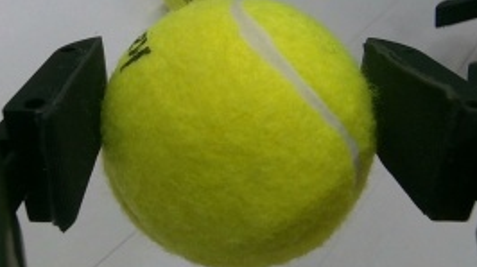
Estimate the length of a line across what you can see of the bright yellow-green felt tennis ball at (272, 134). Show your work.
Actual size ≈ 5.5 cm
Edge pixels: (103, 134), (373, 134)
Apparent size = 373 - 103 = 270 px
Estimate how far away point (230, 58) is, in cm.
6.7
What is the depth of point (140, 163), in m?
0.071
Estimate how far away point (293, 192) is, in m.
0.066
